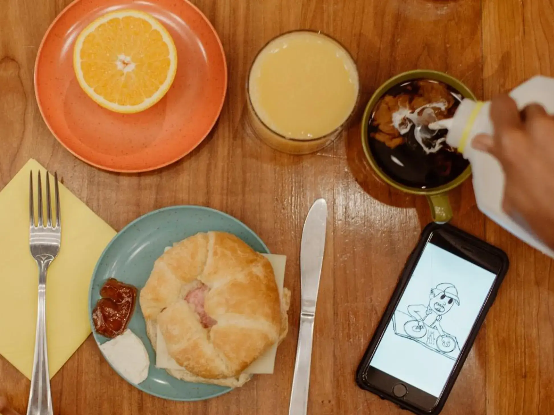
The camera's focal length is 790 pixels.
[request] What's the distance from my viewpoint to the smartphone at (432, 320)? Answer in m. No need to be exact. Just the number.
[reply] 0.62
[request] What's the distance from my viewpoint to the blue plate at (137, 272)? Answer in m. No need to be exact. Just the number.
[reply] 0.62
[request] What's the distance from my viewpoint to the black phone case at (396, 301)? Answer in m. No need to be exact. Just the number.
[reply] 0.61
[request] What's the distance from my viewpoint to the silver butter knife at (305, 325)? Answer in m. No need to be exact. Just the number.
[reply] 0.61
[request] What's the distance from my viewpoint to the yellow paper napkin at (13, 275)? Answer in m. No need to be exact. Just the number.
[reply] 0.62
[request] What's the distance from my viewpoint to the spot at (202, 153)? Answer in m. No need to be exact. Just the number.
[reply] 0.62
